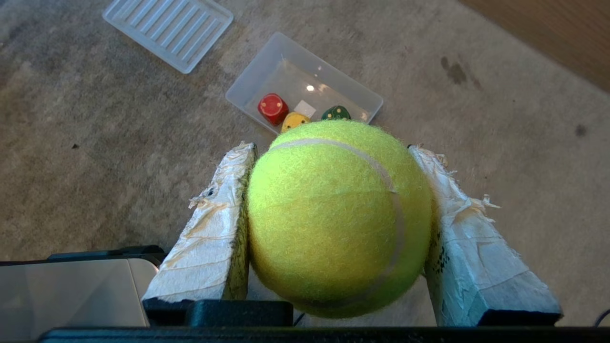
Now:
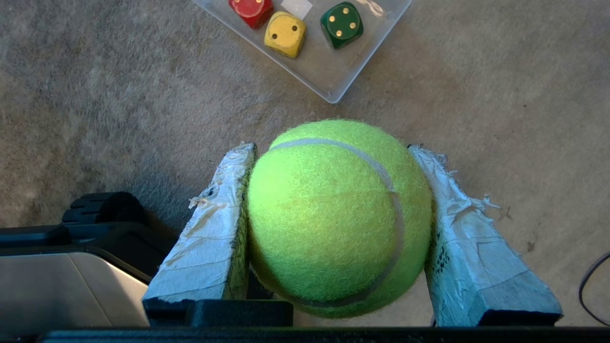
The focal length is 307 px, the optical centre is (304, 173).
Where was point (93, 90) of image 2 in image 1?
[150, 168]
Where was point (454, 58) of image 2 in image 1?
[423, 143]
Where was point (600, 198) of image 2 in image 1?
[575, 256]
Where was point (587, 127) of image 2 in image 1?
[542, 194]
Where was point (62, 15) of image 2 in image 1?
[140, 119]
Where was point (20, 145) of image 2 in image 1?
[82, 211]
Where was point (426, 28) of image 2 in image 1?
[398, 123]
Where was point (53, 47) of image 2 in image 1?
[128, 139]
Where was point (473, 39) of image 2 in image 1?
[435, 130]
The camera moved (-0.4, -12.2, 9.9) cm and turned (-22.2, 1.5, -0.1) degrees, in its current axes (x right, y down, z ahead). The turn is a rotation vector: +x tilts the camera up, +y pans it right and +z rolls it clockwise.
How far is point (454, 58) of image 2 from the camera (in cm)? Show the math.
Match in image 1: (423, 143)
Lens distortion: small
Without the rotation = (423, 143) rotated by (22.2, -1.5, 0.1) degrees = (428, 13)
Disparity in y = 13 - 58 = -45 px
Pixels from centre = 13 - 173 = -160 px
Depth = (focal length · move down - pixels from centre · move ahead) / disparity = (307 · (-12.2) - (-160) · 9.9) / (-45) = (-3745.4 - (-1584)) / (-45) = -2161.4 / (-45) = 48.0 cm
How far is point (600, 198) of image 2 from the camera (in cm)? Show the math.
Match in image 1: (575, 256)
Lens distortion: small
Without the rotation = (575, 256) rotated by (22.2, -1.5, 0.1) degrees = (554, 135)
Disparity in y = 135 - 198 = -63 px
Pixels from centre = 135 - 173 = -38 px
Depth = (focal length · move down - pixels from centre · move ahead) / disparity = (307 · (-12.2) - (-38) · 9.9) / (-63) = (-3745.4 - (-376.2)) / (-63) = -3369.2 / (-63) = 53.5 cm
